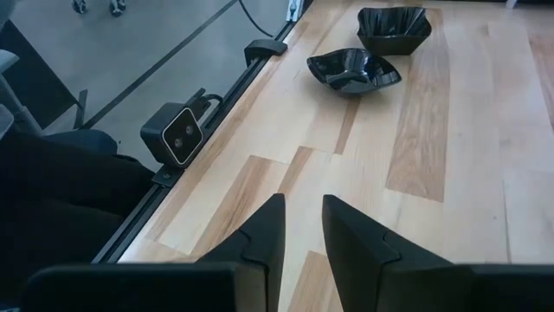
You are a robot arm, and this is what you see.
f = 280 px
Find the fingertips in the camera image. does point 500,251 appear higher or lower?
lower
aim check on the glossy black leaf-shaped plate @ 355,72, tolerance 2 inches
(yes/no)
no
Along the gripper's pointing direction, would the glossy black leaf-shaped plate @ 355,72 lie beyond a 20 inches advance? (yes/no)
no
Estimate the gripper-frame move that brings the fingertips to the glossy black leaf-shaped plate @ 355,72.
3.2 inches right, 1.4 inches up, 9.8 inches forward
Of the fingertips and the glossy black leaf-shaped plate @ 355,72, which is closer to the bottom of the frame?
the fingertips
